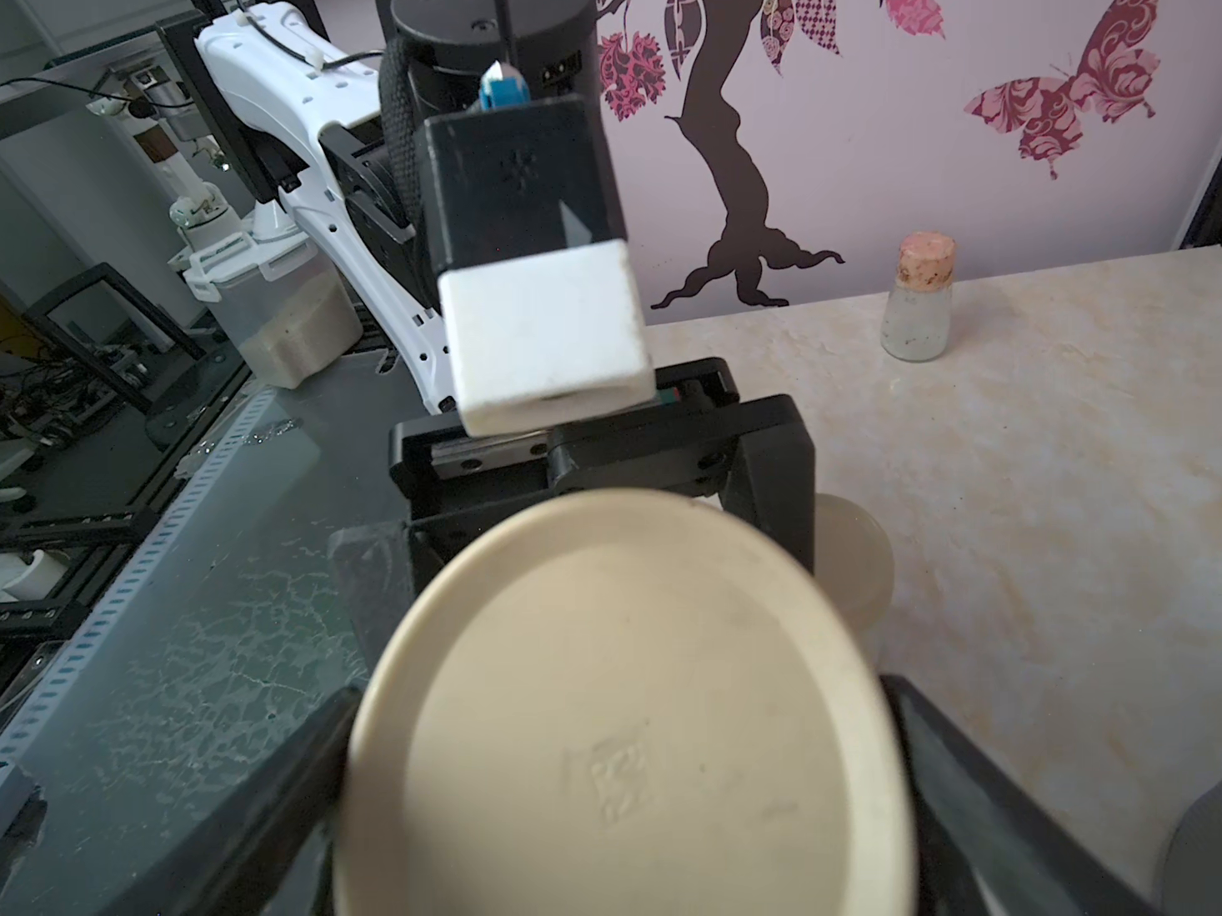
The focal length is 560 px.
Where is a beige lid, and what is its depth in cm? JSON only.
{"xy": [625, 737], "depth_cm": 7.7}
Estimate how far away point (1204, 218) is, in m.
0.63
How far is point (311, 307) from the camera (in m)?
0.78
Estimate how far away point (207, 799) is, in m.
0.42
